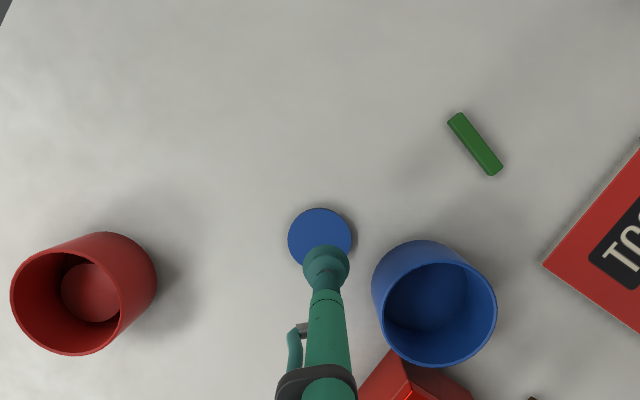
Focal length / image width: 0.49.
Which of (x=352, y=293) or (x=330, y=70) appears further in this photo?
(x=352, y=293)

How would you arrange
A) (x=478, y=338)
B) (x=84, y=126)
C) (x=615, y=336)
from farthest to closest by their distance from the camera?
1. (x=615, y=336)
2. (x=84, y=126)
3. (x=478, y=338)

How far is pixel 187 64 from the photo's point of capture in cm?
27.0

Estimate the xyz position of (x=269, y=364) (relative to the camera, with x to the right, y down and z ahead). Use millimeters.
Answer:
(-49, 159, 314)

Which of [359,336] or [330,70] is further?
[359,336]

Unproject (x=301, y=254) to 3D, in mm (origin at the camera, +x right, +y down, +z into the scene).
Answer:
(-16, 48, 287)

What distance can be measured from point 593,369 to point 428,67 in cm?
32.2

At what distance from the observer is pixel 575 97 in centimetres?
26.9

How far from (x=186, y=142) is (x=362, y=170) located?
15.4 centimetres

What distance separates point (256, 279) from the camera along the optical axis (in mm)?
300

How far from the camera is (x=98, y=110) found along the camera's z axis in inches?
10.93

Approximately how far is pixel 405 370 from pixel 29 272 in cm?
31.5

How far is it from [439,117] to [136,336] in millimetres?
343

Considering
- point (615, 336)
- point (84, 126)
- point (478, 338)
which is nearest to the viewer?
point (478, 338)

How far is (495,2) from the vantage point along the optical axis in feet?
0.848

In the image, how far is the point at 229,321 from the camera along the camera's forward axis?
0.307 m

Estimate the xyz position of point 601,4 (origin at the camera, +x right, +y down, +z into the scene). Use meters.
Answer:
(0.223, -0.155, 0.257)

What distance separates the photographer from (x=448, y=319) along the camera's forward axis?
299 mm

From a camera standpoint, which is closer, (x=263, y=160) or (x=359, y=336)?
(x=263, y=160)

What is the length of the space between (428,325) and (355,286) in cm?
7.7

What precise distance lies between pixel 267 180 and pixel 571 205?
266 millimetres

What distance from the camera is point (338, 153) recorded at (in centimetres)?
28.0

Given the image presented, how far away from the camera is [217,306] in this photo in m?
0.305
